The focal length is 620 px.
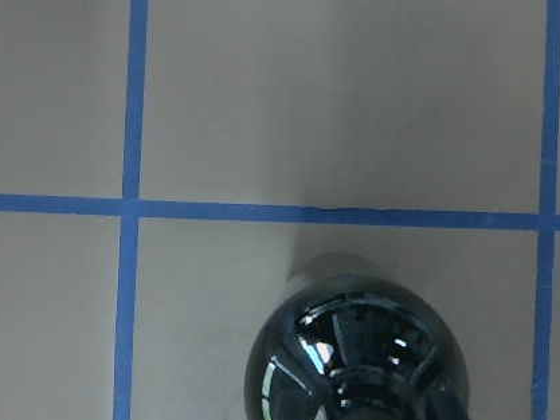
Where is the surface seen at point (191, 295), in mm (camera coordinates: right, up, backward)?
(-51, -49, -362)

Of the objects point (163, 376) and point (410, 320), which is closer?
point (410, 320)

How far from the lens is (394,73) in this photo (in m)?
0.35

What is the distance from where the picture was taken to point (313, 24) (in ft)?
1.17

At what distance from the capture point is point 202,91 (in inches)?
14.18

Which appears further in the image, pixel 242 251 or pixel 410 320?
pixel 242 251

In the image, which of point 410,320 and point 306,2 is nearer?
point 410,320

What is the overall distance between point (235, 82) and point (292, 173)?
0.06 m

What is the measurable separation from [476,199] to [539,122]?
0.190 feet

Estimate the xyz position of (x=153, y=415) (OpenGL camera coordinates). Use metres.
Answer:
(-0.072, -0.118, -0.364)

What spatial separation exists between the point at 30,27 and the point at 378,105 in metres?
0.20

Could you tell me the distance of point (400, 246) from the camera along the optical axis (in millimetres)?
356

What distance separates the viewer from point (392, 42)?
355 mm

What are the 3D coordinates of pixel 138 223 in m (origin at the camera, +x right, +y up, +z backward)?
(-0.081, -0.008, -0.363)

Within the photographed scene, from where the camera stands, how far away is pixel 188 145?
14.21 inches

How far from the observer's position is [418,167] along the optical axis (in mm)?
355

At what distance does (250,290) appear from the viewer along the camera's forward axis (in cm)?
36.0

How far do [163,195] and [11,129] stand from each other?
3.71 inches

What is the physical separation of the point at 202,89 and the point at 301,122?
0.06m

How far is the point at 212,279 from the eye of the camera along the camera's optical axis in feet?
1.19

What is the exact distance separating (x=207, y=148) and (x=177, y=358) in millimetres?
122
